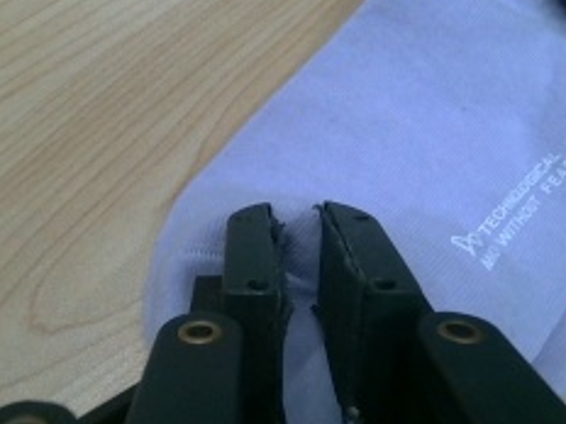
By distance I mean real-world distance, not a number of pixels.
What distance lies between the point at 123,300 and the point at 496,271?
0.257 feet

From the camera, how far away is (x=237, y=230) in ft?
0.31

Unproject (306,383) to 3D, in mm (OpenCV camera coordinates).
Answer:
(4, 30, 92)

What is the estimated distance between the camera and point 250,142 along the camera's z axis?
12.4 cm

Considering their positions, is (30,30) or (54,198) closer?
(54,198)

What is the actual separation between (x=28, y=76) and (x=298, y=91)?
0.244 ft

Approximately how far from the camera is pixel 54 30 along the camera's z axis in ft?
0.49

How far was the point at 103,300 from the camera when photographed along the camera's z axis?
116mm

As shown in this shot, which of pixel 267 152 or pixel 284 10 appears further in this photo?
pixel 284 10

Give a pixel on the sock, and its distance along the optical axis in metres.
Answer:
(457, 110), 0.132 metres

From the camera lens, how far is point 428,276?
0.10 m

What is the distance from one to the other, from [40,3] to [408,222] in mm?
124

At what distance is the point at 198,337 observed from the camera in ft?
0.23

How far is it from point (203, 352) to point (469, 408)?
3.1 centimetres

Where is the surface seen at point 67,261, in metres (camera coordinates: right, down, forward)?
(-0.050, 0.012, 0.120)

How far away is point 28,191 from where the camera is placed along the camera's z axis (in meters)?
0.13

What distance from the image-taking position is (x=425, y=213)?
0.373ft

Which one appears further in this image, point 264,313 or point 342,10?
point 342,10
